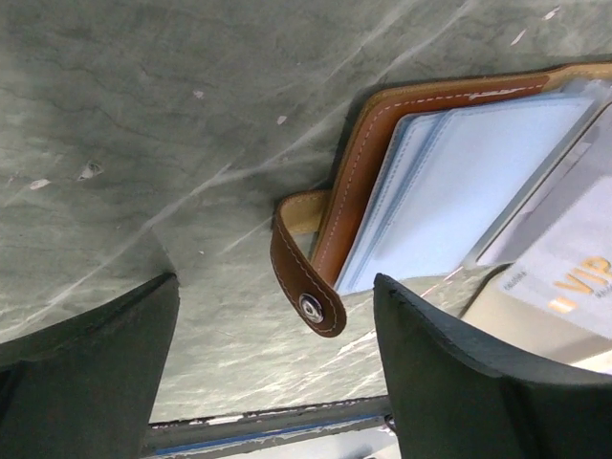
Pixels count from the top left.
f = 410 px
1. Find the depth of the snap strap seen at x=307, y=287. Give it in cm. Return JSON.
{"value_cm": 12.4}
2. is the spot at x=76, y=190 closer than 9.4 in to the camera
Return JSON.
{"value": true}
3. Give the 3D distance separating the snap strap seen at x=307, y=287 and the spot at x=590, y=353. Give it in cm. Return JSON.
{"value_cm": 17.3}
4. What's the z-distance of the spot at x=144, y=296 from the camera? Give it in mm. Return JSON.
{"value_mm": 113}
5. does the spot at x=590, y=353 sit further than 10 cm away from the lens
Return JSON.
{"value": true}
